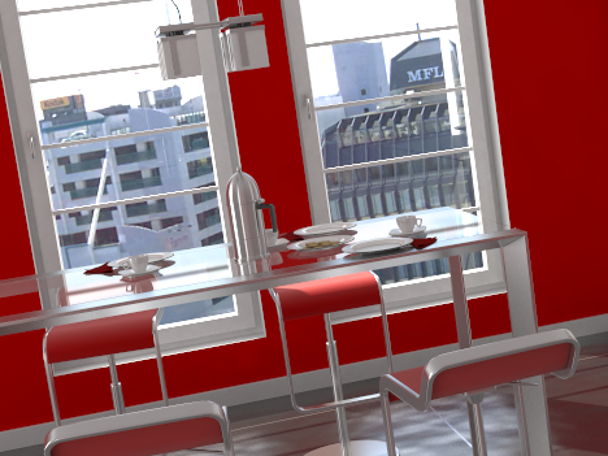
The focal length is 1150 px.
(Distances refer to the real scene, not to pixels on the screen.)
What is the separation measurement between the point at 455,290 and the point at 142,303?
1.31 m

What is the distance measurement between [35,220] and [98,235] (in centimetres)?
29

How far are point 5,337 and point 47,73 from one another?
4.03 ft

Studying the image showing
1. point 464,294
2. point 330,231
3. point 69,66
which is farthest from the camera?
point 69,66

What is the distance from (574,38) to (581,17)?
0.11 m

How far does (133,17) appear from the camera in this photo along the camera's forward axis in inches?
215

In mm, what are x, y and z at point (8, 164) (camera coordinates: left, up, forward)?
(1331, 290, 5333)

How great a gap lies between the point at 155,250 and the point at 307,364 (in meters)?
0.92

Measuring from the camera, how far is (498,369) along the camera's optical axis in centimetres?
276

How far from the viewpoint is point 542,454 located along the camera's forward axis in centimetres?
346

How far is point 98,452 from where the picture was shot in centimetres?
264

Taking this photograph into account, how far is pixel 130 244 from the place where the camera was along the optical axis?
18.3 feet

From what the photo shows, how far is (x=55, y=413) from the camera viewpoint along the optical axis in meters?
4.19

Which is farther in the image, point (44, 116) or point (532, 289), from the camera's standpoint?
point (44, 116)

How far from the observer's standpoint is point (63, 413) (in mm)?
5501

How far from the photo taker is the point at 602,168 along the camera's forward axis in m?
5.82

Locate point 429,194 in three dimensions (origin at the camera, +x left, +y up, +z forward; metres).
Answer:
(-0.64, 0.17, 5.81)

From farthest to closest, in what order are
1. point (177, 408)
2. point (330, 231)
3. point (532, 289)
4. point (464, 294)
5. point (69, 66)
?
point (69, 66) → point (464, 294) → point (330, 231) → point (532, 289) → point (177, 408)

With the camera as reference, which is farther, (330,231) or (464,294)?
(464,294)

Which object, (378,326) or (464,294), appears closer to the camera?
(464,294)

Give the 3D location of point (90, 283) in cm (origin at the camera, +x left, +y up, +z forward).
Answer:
(64, -17, 355)

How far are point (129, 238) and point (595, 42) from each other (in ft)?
8.26

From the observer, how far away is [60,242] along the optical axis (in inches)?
218
